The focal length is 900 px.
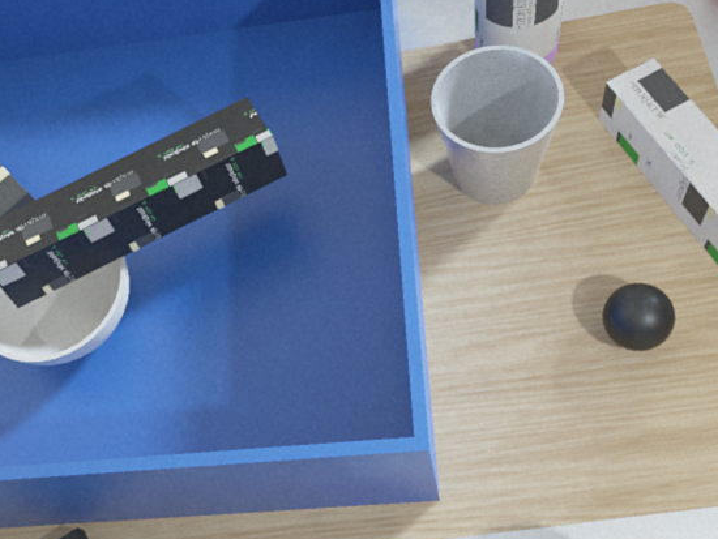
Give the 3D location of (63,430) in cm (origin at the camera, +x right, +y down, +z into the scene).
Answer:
(-20.1, 10.9, 60.3)

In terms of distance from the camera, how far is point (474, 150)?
56.6cm

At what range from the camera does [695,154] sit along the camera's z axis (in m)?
0.590

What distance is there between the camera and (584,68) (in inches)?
26.93

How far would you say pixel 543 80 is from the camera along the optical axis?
1.949 ft

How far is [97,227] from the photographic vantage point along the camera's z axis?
0.566m

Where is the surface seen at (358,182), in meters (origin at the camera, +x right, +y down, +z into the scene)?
(-0.001, -0.064, 0.661)

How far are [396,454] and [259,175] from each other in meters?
0.225

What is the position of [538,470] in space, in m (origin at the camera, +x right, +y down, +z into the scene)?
(0.110, 0.123, 0.557)

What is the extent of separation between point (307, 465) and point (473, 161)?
228 millimetres

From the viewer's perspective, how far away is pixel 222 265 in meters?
0.645

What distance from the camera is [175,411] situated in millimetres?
600

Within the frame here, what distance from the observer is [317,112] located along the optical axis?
69.3 centimetres

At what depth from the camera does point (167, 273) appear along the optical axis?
647 millimetres
